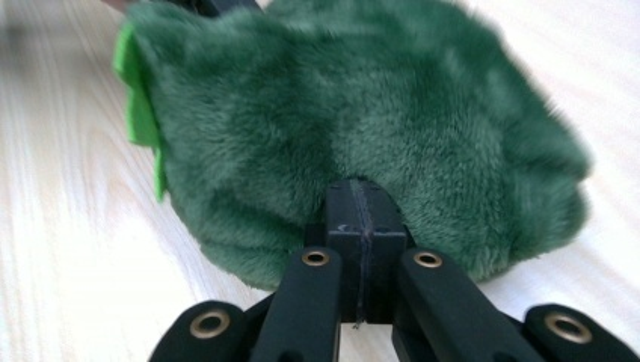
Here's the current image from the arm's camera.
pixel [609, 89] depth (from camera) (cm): 16.6
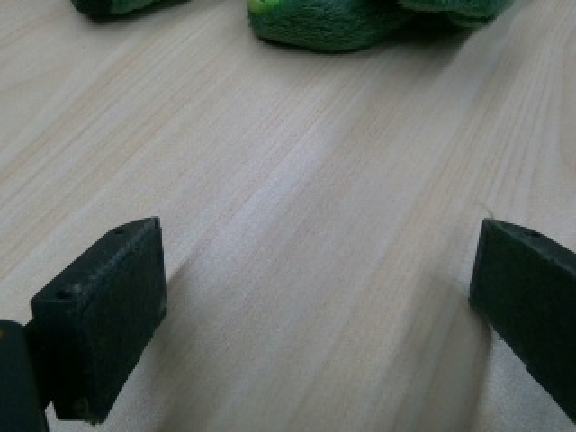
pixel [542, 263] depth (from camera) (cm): 6.7
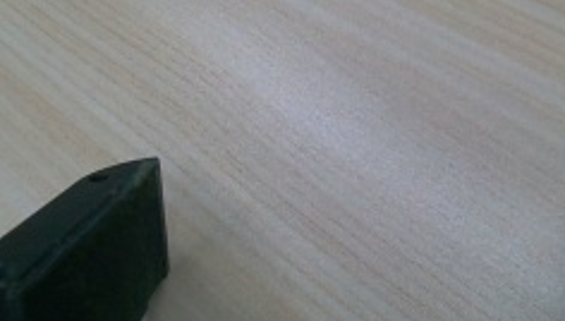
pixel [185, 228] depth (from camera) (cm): 10.7
